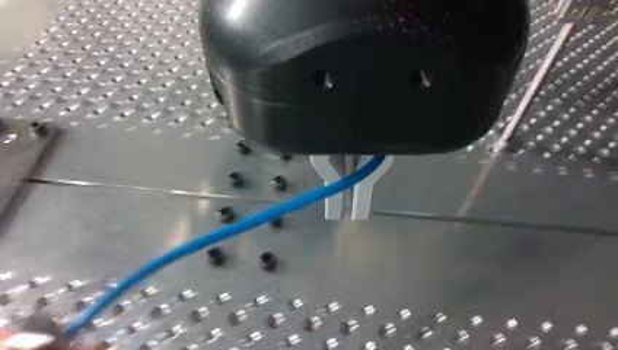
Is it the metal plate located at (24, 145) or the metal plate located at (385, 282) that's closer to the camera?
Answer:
Between the metal plate located at (24, 145) and the metal plate located at (385, 282), the one closer to the camera is the metal plate located at (385, 282).
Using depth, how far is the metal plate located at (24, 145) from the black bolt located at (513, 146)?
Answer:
The metal plate located at (24, 145) and the black bolt located at (513, 146) are 35.1 cm apart.
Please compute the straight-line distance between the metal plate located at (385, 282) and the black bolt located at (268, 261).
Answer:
The 3D distance between the metal plate located at (385, 282) and the black bolt located at (268, 261) comes to 6.9 cm.
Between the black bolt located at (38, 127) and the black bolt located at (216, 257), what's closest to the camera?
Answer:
Comparing the black bolt located at (38, 127) with the black bolt located at (216, 257), the nearer to the camera is the black bolt located at (216, 257).
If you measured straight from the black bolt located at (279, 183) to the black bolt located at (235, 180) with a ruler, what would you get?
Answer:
Straight-line distance, the black bolt located at (279, 183) to the black bolt located at (235, 180): 2.9 cm.
